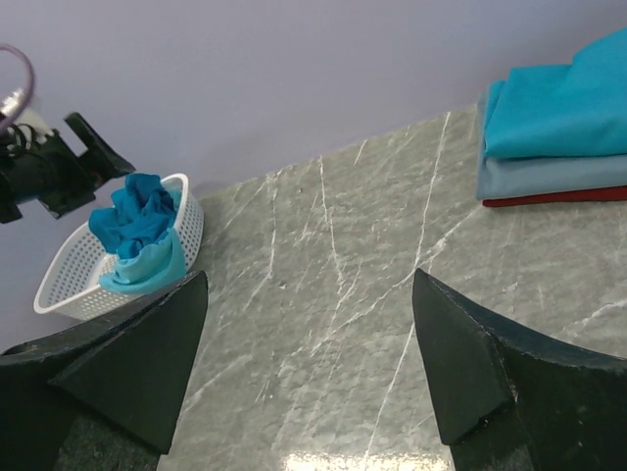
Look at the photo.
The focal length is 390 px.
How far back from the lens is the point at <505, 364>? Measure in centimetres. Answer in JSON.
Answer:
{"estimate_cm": 7.3}
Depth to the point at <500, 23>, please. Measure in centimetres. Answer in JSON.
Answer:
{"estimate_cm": 53.5}
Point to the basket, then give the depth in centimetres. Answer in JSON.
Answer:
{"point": [69, 280], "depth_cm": 80.5}
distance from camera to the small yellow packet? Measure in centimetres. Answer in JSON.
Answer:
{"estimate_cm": null}
